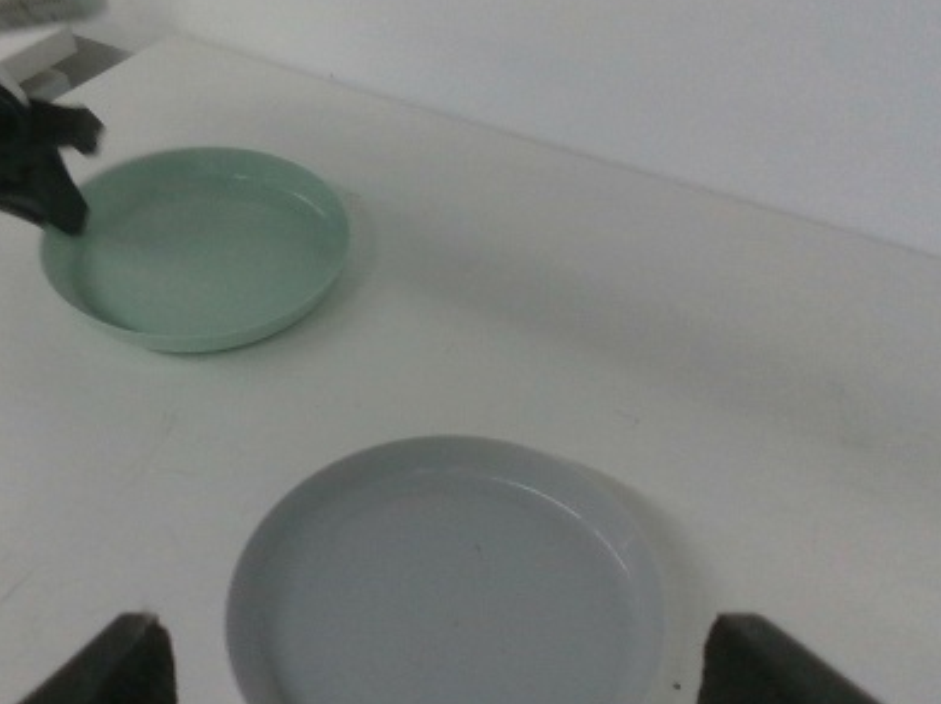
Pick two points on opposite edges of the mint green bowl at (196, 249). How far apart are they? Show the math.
True span ≈ 18.7 cm
Opposite edges: (39, 250), (348, 250)
Span in the image = 348 - 39 = 309 px
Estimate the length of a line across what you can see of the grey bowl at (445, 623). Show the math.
True span ≈ 18.3 cm
Opposite edges: (232, 581), (663, 667)
Span in the image = sqrt((663 - 232)^2 + (667 - 581)^2) = 439 px
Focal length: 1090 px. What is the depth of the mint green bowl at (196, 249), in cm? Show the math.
Distance from the camera = focal length * true span / span in the image = 1090 * 18.7 / 309 = 66.0 cm
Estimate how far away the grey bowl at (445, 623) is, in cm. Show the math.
Distance from the camera = focal length * true span / span in the image = 1090 * 18.3 / 439 = 45.4 cm
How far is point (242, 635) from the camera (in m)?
0.458
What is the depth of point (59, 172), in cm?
63.5
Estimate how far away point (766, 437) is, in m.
0.541
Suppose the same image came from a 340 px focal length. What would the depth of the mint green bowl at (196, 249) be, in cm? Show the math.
Distance from the camera = focal length * true span / span in the image = 340 * 18.7 / 309 = 20.6 cm
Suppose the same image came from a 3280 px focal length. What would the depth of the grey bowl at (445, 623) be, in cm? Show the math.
Distance from the camera = focal length * true span / span in the image = 3280 * 18.3 / 439 = 136.7 cm
